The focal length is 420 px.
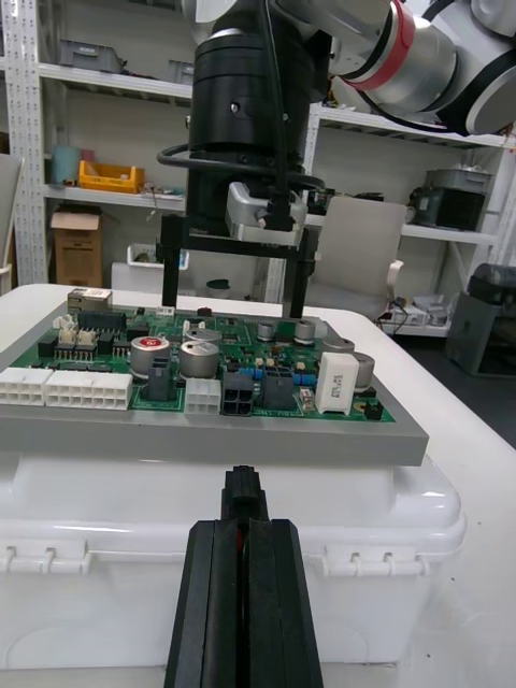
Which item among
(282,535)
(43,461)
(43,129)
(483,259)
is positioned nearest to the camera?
(282,535)

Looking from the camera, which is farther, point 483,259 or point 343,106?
point 483,259

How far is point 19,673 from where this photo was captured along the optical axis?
20.1 centimetres

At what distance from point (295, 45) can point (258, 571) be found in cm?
31.3

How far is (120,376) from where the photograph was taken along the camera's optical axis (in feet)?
0.568

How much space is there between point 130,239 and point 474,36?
2.570 meters

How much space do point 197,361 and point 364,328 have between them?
74.4cm

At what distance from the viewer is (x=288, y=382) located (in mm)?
177

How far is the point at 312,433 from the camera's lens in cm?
16.7

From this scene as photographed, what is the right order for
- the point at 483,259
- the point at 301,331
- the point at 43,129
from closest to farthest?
the point at 301,331 < the point at 43,129 < the point at 483,259

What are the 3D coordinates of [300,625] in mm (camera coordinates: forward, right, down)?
(80, 9, 54)

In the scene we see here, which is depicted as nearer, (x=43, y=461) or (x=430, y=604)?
(x=43, y=461)

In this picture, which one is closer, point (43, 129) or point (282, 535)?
point (282, 535)

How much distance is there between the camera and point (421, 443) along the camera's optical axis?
17.3cm

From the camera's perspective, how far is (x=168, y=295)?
31.9cm

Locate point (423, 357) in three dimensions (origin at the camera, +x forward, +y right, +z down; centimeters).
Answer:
(289.9, 116.1, 10.4)

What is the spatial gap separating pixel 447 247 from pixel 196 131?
3312mm

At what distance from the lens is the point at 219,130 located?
26.7 cm

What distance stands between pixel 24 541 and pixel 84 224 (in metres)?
2.515

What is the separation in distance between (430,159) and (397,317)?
114.7 cm

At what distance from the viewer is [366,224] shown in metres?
2.409

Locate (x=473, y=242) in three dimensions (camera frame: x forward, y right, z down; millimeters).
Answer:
(2749, 1438, -657)

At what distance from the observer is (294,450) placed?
16.9 centimetres
